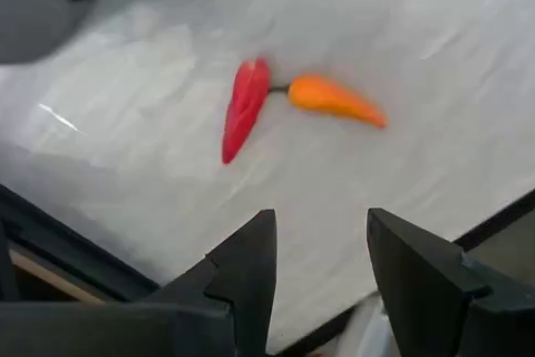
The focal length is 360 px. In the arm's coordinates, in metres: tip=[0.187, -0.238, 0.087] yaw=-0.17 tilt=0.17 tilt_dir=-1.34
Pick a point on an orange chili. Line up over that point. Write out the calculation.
Orange chili: at (336, 97)
Going straight down, the gripper lands at: (295, 122)
Offset right in the picture ≈ 0.018 m
Offset up in the picture ≈ 0.016 m
Picture right, in the arm's axes = (cos(yaw), sin(yaw)) = (cos(-0.17), sin(-0.17)) = (0.986, -0.169)
Picture up, in the arm's axes = (-sin(yaw), cos(yaw)) = (0.169, 0.986)
Move = offset right * picture right + offset up * picture up = 0.018 * (0.986, -0.169) + 0.016 * (0.169, 0.986) = (0.020, 0.013) m
Target = tip + move = (0.187, -0.238) + (0.020, 0.013) = (0.207, -0.225) m
Distance to move = sqrt(0.020^2 + 0.013^2) = 0.024 m
Already lined up (within 0.02 m)? 0.024 >= 0.02, so no
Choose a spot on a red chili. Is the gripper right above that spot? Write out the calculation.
Red chili: at (245, 108)
Going straight down, the gripper lands at: (295, 122)
Offset right in the picture ≈ -0.024 m
Offset up in the picture ≈ 0.012 m
Picture right, in the arm's axes = (cos(yaw), sin(yaw)) = (cos(-0.17), sin(-0.17)) = (0.986, -0.169)
Picture up, in the arm's axes = (-sin(yaw), cos(yaw)) = (0.169, 0.986)
Move = offset right * picture right + offset up * picture up = -0.024 * (0.986, -0.169) + 0.012 * (0.169, 0.986) = (-0.022, 0.016) m
Target = tip + move = (0.187, -0.238) + (-0.022, 0.016) = (0.165, -0.222) m
Distance to move = sqrt((-0.022)^2 + 0.016^2) = 0.027 m
Lined up (within 0.02 m)? 0.027 >= 0.02, so no
